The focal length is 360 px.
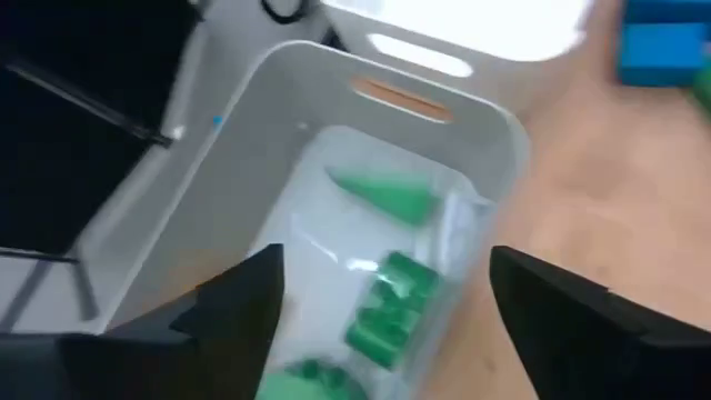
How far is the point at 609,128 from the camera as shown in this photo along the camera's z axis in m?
0.216

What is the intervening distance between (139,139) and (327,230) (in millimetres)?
1199

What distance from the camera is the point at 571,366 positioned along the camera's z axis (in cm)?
7.5

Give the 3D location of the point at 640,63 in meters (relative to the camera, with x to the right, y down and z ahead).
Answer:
(0.161, -0.080, 0.204)

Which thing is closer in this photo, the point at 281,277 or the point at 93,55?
the point at 281,277

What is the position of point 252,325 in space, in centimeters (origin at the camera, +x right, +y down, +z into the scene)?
(-2.3, 2.6, 7.7)

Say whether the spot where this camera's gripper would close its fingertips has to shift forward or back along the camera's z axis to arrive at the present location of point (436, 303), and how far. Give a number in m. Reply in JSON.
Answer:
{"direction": "forward", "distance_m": 0.057}

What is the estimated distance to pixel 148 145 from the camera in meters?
1.214

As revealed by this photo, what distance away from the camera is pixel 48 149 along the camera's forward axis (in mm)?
972

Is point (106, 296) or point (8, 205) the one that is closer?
point (8, 205)

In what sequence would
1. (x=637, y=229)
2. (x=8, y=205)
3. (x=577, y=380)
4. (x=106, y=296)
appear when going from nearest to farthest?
1. (x=577, y=380)
2. (x=637, y=229)
3. (x=8, y=205)
4. (x=106, y=296)

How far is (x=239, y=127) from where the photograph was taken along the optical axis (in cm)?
18.7

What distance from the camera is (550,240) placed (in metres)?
0.208

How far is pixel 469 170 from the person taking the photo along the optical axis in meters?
0.215

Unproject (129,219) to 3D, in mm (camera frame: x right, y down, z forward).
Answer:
(-766, 53, 1193)

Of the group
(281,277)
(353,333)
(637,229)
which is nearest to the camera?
(281,277)

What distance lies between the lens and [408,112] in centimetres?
19.1

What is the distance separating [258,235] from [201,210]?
0.179 feet

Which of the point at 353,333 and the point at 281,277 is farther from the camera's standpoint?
the point at 353,333

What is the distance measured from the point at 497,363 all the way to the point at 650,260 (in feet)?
0.333

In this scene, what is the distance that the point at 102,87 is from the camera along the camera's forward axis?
102.9cm

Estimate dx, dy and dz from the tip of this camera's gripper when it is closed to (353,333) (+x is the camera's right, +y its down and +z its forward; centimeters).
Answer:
(-1.2, 4.5, 6.7)

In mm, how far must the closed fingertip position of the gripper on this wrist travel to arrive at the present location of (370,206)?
122

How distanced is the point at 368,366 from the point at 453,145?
0.136 metres

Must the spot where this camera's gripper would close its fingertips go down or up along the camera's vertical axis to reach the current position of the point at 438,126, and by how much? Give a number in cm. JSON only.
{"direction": "up", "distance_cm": 6.0}

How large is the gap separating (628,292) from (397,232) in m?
0.130
